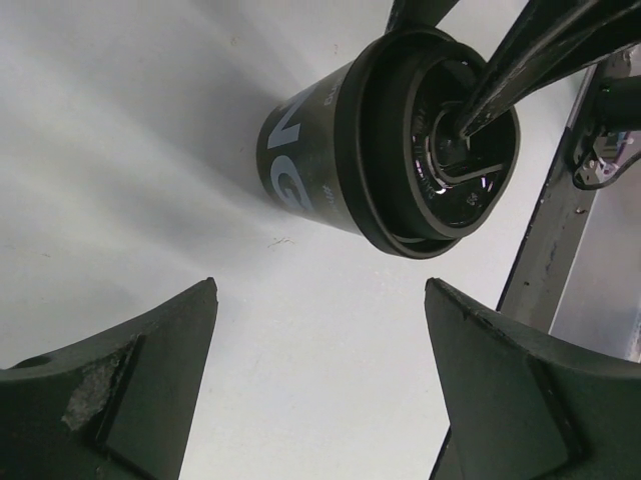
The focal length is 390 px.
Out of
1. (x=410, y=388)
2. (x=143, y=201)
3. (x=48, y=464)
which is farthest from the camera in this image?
(x=410, y=388)

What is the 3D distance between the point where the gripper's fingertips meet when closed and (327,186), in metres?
0.040

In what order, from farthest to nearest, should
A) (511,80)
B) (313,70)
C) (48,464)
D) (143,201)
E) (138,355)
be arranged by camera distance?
(313,70), (143,201), (511,80), (138,355), (48,464)

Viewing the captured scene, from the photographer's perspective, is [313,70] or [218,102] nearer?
[218,102]

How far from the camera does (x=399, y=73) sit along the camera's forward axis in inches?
5.17

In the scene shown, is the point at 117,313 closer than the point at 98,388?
No

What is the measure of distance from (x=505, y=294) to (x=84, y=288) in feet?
1.200

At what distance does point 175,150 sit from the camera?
0.624 feet

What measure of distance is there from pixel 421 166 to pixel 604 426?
9.6 cm

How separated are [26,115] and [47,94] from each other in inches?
0.47

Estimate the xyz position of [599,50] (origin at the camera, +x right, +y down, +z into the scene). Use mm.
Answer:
(95, -67, 134)

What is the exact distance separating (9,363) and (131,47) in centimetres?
14.3

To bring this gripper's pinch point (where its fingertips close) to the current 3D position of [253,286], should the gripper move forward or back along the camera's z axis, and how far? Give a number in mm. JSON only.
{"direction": "forward", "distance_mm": 73}

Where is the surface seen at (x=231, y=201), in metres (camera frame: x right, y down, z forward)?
(-0.049, -0.022, 0.210)

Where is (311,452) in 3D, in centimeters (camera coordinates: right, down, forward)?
(-0.8, 13.9, 25.9)

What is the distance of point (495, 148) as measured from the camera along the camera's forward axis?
0.160 m

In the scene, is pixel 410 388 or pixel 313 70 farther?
pixel 410 388

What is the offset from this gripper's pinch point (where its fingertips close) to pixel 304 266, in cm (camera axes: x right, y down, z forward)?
(-1.0, -0.3, 9.2)

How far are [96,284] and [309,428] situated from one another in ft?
0.530

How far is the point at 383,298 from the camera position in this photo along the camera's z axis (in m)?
0.285

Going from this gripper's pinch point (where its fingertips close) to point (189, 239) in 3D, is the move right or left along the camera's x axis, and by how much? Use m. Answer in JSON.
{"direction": "left", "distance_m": 0.066}

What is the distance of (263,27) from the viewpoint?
212mm

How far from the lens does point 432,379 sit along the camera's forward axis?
0.334m

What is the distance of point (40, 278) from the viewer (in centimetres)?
16.0

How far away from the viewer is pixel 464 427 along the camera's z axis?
10.9 cm

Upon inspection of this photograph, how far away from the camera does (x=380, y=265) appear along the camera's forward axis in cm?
28.0

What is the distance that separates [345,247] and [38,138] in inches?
6.72
